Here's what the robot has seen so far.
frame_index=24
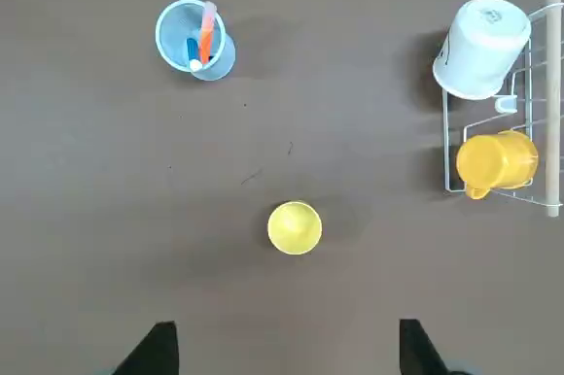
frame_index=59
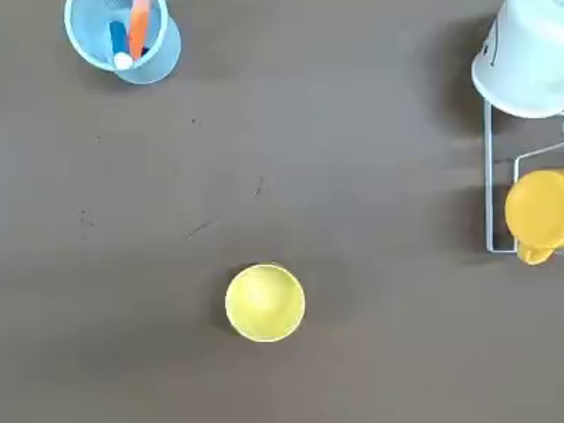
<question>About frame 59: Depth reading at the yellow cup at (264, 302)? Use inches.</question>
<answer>23.3 inches</answer>
